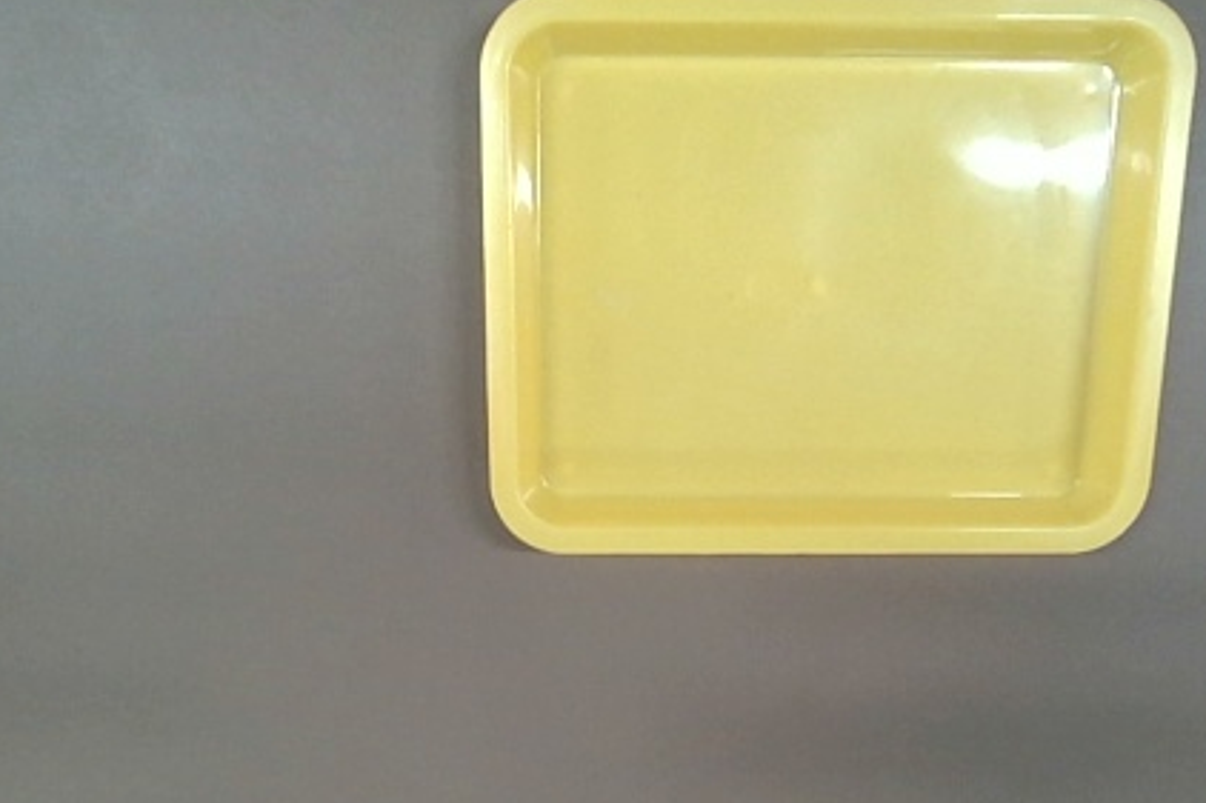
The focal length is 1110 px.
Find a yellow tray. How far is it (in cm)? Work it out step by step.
Pixel: (833, 244)
Opposite edges: (487, 270), (1170, 270)
Size in pixels = 1170 - 487 = 683 px
Actual size ≈ 33.4 cm
Distance from the camera = focal length × actual size / size in pixels = 1110 × 33.4 / 683 = 54.3 cm
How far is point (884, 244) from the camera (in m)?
0.56
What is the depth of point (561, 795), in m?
0.63
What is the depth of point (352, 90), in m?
0.53
